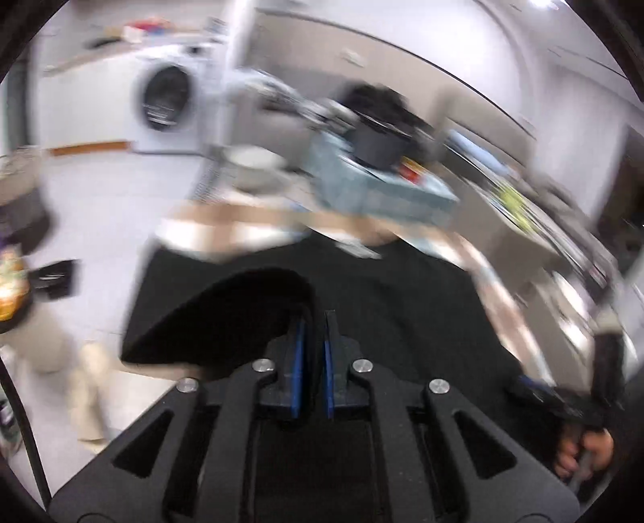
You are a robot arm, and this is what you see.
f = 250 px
* **pixel (525, 275) camera distance:** 31 inches.
* **pixel (225, 181) camera distance:** 51 inches.
* **pixel (463, 93) camera distance:** 90 inches.
* **pixel (128, 390) camera distance:** 8 inches.
* **pixel (194, 210) camera distance:** 18 inches.
* **pixel (223, 443) or pixel (364, 399) farther away:** Pixel (364, 399).
